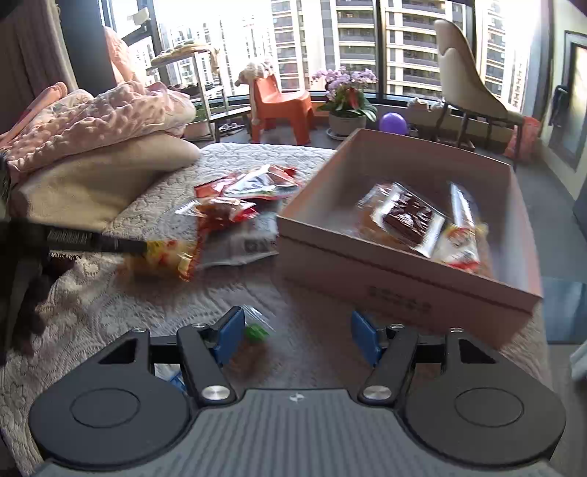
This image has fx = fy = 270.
Depth to the surface at x=254, y=185, please. Give it in inches. -> 12 inches
Can you tell me which is farther away, the surface at x=326, y=77 or the surface at x=265, y=196? -> the surface at x=326, y=77
Tell me the distance from the viewpoint to the surface at x=289, y=289. Give it in inches. -> 9 inches
Looking at this photo, what's the depth of the surface at x=235, y=21? Give it in inches. -> 68 inches
How far is the surface at x=157, y=257 from me, looking through this camera? Give it in inches. -> 9 inches
At what distance from the camera does the surface at x=508, y=387 appear? Give it in inches. -> 2 inches
How far apart, point to point, are the surface at x=157, y=257 and the surface at x=289, y=289? Give it in inches. -> 5 inches
